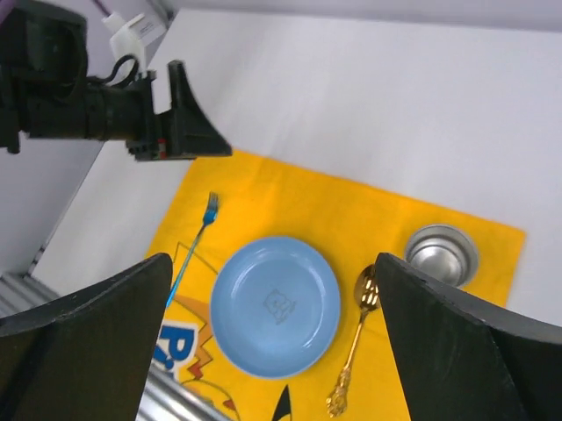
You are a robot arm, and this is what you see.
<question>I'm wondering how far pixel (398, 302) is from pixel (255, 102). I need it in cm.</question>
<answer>59.5 centimeters</answer>
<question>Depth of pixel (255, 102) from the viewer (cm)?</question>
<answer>65.8 centimeters</answer>
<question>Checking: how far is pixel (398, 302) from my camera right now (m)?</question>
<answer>0.123 meters</answer>
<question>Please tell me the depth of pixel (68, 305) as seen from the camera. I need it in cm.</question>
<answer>8.8 centimeters</answer>
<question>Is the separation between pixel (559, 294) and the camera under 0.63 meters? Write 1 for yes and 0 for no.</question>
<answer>1</answer>
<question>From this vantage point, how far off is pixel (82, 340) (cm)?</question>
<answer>8.2 centimeters</answer>
